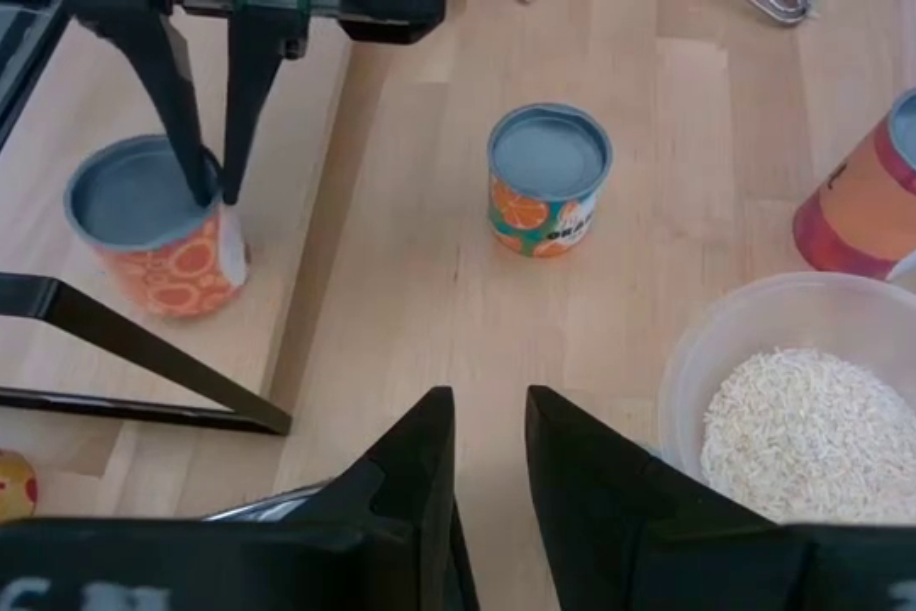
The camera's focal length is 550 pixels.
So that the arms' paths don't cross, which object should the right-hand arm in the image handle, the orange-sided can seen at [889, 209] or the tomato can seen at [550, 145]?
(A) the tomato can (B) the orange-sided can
B
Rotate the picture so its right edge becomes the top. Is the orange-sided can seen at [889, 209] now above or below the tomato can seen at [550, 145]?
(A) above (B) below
A
